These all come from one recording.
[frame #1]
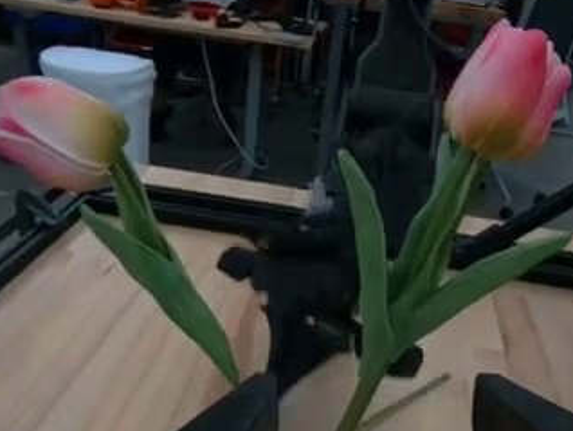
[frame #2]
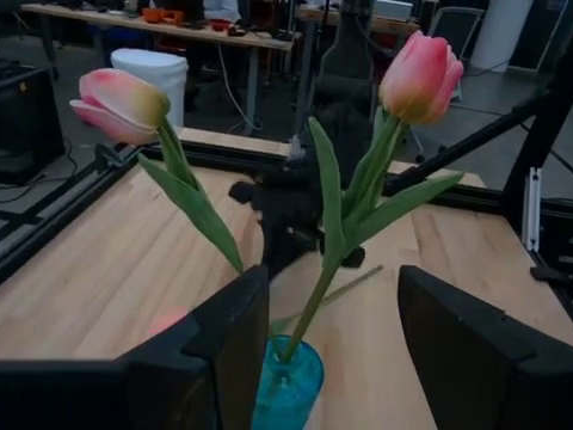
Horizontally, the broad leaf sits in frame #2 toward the left.
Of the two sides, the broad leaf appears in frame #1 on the left.
